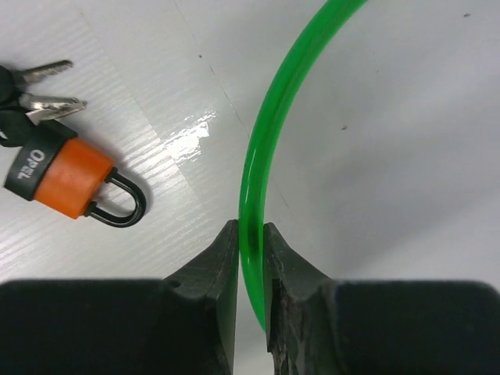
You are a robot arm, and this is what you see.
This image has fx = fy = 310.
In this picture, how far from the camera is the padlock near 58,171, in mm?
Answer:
Maybe 165 millimetres.
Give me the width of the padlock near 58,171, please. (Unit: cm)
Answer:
Just about 4.2 centimetres.
